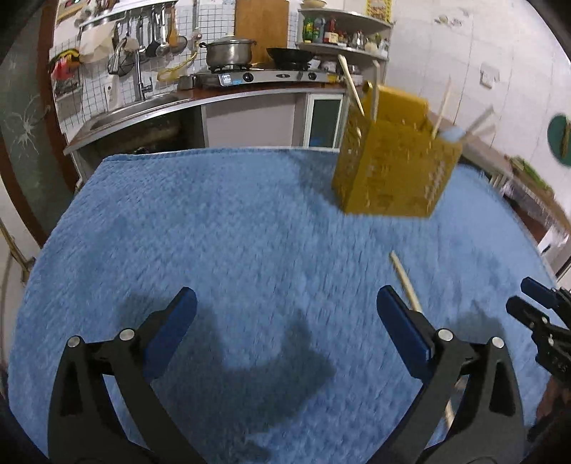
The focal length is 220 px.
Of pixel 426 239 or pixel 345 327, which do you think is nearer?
pixel 345 327

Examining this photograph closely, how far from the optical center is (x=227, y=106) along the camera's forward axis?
0.89 meters

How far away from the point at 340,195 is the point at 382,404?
0.26 metres

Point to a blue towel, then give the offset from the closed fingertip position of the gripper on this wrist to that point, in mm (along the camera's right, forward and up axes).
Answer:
[214,232], offset (-80, 112, 29)

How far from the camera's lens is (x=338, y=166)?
0.31m

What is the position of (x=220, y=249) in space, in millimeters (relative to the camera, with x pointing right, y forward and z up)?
(-68, 226, -23)

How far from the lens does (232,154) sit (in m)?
0.38

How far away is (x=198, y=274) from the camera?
0.663ft

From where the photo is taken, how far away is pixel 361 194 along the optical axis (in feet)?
0.86

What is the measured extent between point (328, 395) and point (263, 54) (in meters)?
1.75

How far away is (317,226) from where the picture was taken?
262 millimetres

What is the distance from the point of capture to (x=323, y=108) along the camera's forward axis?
118.6 centimetres

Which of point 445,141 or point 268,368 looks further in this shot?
point 445,141

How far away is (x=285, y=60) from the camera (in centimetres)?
104.6

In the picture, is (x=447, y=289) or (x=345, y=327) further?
(x=447, y=289)

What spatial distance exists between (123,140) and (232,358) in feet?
3.17

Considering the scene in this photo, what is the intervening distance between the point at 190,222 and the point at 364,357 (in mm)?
236

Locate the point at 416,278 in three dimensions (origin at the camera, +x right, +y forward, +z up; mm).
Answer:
(149, 214, -58)
